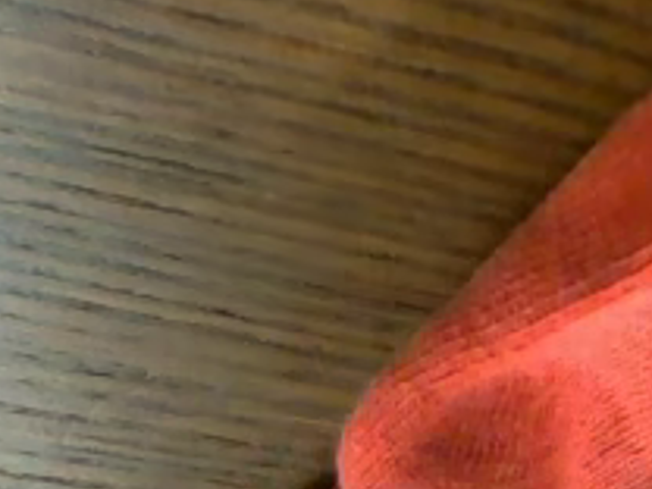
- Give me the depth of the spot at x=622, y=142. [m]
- The spot at x=622, y=142 appears at a camera distance of 0.063m.
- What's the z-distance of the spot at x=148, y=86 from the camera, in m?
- Looking through the camera, the spot at x=148, y=86 is about 0.066m away.
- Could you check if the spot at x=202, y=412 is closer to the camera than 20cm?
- Yes.
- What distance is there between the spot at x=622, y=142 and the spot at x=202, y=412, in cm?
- The straight-line distance between the spot at x=622, y=142 and the spot at x=202, y=412 is 3.8cm.
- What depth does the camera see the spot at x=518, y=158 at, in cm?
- The distance between the lens and the spot at x=518, y=158 is 6.5cm.
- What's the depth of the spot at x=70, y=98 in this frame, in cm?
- In camera coordinates, the spot at x=70, y=98 has a depth of 6.7cm.
